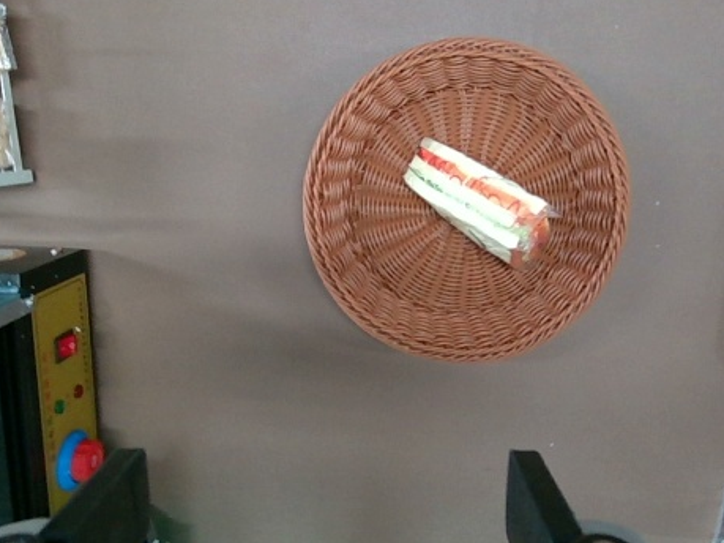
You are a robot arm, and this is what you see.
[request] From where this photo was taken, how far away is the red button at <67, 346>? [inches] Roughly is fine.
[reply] Estimated at 24 inches.
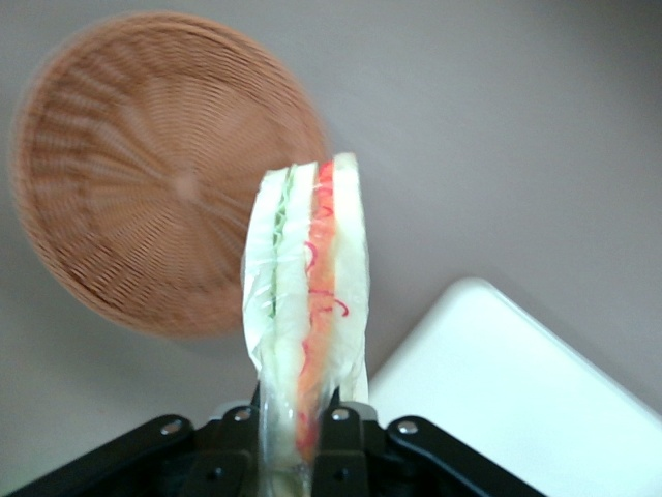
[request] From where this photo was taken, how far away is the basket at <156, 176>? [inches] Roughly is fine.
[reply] Estimated at 16 inches.
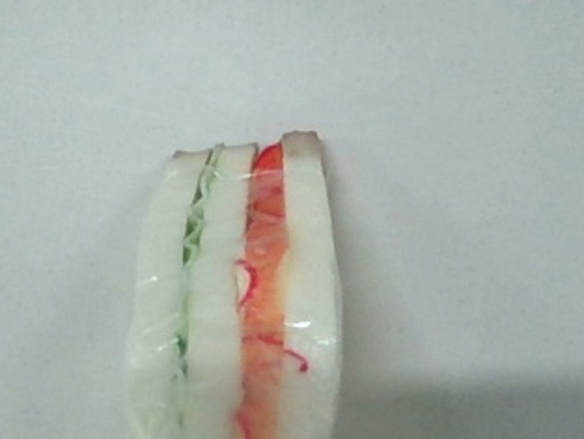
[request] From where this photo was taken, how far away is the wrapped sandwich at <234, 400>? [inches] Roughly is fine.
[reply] Estimated at 6 inches.
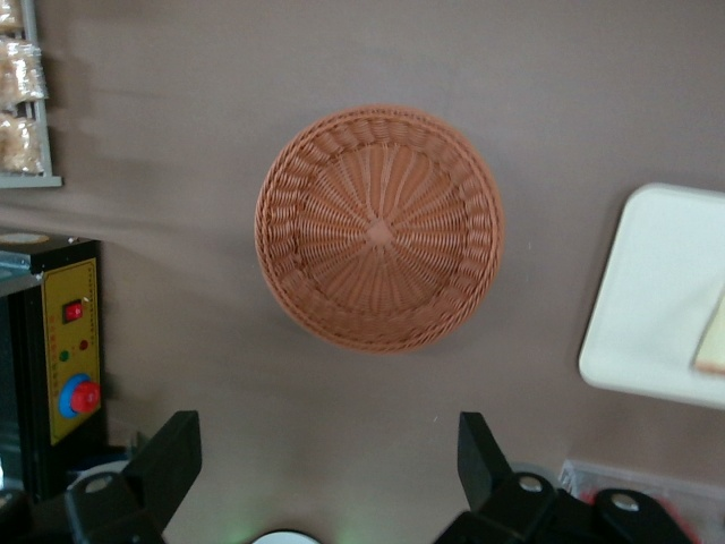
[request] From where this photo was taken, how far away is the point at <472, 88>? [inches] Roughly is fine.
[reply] Estimated at 21 inches.
